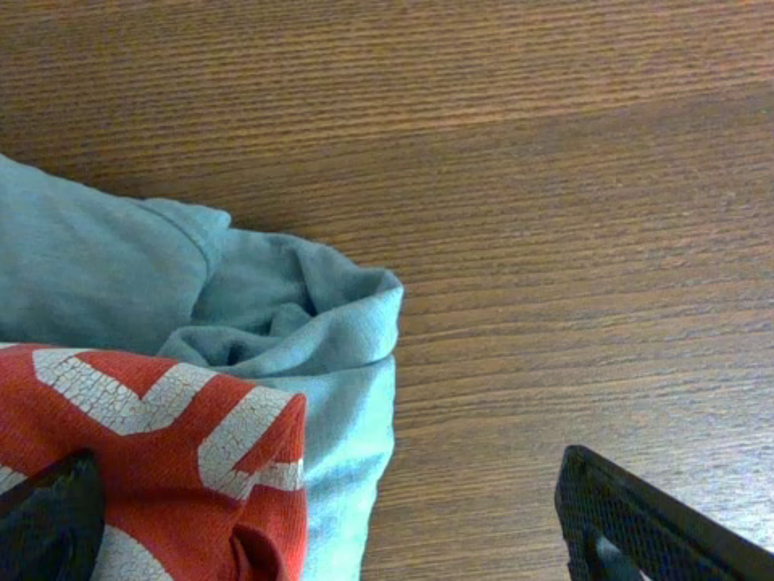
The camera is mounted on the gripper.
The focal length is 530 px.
How far are you from the crumpled pale grey-green fabric garment near (x=10, y=260)? Measure from the fingertips.
4.1 inches

